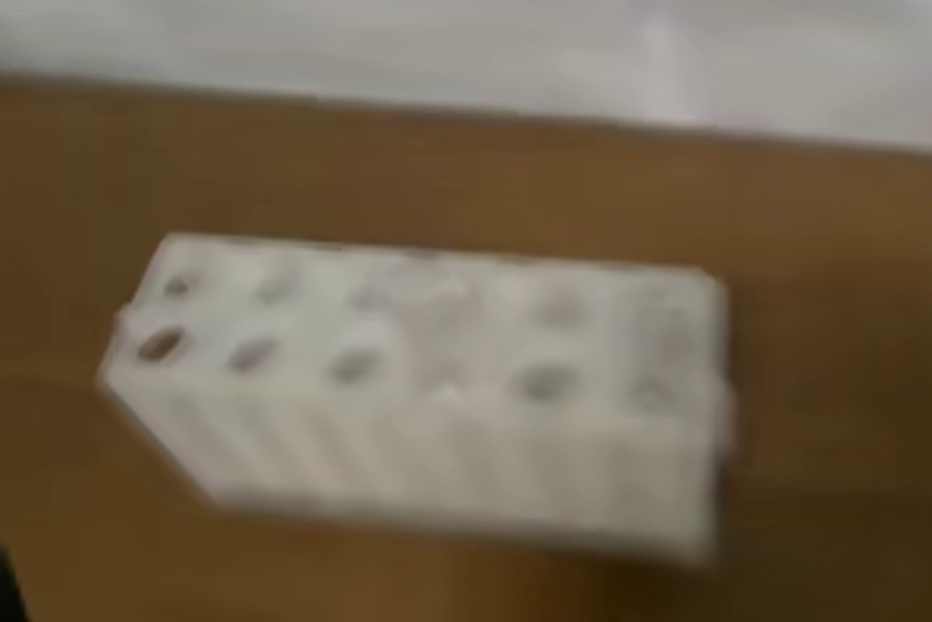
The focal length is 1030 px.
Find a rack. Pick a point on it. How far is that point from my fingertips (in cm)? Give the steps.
Where the fingertips would meet: pixel (516, 605), depth ~ 9.9 cm
Rack: pixel (425, 406), depth ~ 29.2 cm
Forward = object depth - fingertip depth = 29.2 - 9.9 = 19.3 cm
Right of the fingertips ~ -2.5 cm
Down from the fingertips ~ 0.3 cm
Total distance = sqrt(forward**2 + right**2 + down**2) = sqrt(19.3**2 + (-2.5)**2 + 0.3**2) = 19.5 cm
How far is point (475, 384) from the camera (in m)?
0.291
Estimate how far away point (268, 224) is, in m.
0.454
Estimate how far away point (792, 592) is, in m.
0.335
